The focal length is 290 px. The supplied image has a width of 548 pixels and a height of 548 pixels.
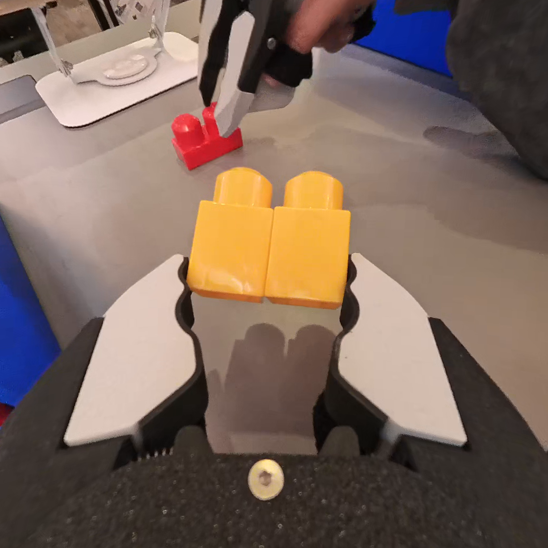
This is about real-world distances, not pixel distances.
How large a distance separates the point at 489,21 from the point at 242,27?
0.154m

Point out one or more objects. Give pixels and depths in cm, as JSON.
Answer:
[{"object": "flat red block", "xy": [207, 141], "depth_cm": 27.3}, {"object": "grey table", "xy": [450, 267], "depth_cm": 21.2}]

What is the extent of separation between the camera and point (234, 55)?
0.674 feet

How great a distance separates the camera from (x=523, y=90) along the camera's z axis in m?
0.197

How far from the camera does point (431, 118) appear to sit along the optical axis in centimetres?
30.6

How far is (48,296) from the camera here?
0.223 meters

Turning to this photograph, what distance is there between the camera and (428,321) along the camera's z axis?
8.8cm

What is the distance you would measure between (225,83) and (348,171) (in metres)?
0.127

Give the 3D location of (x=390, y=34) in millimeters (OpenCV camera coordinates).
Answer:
(141, -291, 360)

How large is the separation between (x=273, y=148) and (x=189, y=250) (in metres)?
0.143

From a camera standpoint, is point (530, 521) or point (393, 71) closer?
point (530, 521)

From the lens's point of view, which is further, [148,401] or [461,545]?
[148,401]

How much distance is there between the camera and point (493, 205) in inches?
9.42

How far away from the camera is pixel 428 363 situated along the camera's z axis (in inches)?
2.94

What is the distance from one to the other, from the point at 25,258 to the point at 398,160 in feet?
1.121

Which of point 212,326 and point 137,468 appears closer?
point 137,468

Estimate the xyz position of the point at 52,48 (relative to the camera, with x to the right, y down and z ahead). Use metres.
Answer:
(-0.258, -0.261, 0.336)

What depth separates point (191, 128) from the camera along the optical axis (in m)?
0.261
